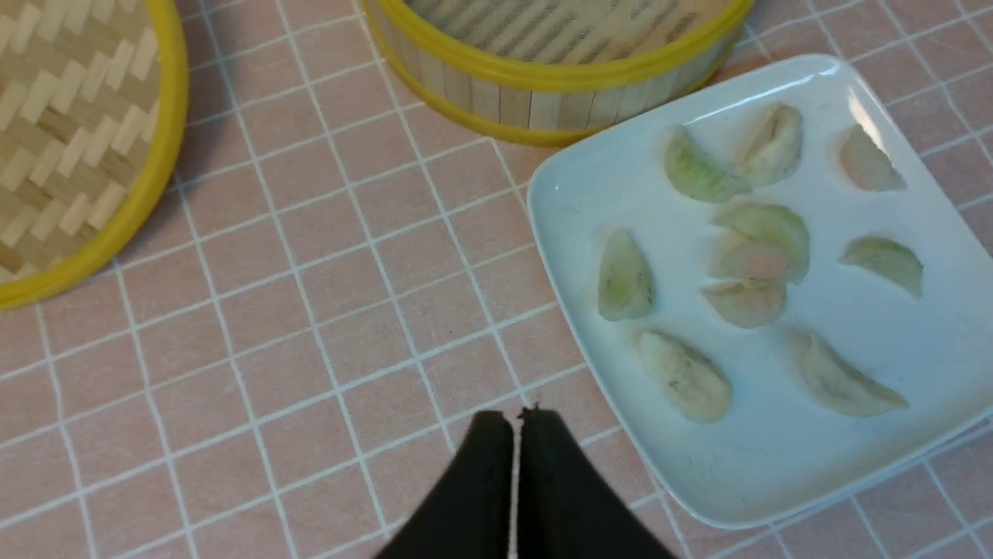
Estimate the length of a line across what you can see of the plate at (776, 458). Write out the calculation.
Physical span ~ 24.1 cm
Opposite edges: (691, 95), (870, 485)
Apparent span = sqrt((870 - 691)**2 + (485 - 95)**2) = 429 px
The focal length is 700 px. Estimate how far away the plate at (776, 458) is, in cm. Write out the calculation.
Depth = focal length * physical span / apparent span = 700 * 24.1 / 429 = 39.3 cm
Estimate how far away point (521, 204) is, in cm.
43.4
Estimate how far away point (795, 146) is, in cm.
42.6
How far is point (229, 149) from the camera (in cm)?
44.1
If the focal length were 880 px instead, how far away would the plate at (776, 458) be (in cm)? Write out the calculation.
Depth = focal length * physical span / apparent span = 880 * 24.1 / 429 = 49.4 cm
